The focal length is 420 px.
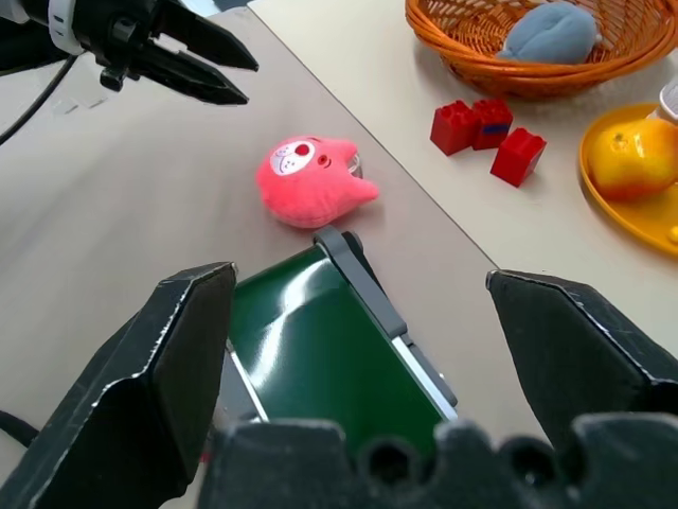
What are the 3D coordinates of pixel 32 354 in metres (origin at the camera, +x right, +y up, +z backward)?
(-0.225, -0.076, -0.309)

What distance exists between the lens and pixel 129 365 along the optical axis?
0.191 ft

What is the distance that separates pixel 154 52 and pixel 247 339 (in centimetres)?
19.0

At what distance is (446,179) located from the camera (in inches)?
15.81

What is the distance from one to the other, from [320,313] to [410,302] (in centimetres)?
10.0

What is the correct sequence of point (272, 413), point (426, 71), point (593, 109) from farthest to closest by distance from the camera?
1. point (426, 71)
2. point (593, 109)
3. point (272, 413)

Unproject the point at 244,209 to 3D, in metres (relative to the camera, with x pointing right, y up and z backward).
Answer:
(-0.083, 0.040, -0.384)

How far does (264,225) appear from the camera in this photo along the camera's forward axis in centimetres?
37.3

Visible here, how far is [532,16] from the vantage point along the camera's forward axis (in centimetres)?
43.6

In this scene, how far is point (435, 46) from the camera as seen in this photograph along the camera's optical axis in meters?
0.430

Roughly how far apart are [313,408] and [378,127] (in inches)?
12.46

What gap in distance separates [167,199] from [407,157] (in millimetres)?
234

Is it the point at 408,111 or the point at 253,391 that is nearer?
the point at 253,391

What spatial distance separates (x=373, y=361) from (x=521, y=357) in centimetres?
15.4

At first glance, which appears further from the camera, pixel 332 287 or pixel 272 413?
pixel 332 287

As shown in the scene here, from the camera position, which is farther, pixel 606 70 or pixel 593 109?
pixel 593 109

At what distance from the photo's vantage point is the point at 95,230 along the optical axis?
0.374 meters

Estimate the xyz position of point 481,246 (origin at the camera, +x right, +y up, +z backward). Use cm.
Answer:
(12.5, 0.6, -35.8)

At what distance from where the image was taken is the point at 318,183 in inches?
13.18

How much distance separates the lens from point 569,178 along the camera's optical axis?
396 mm

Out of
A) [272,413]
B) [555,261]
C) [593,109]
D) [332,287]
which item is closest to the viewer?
[272,413]

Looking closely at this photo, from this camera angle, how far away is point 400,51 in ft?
1.723

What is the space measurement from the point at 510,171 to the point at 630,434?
37.3 cm
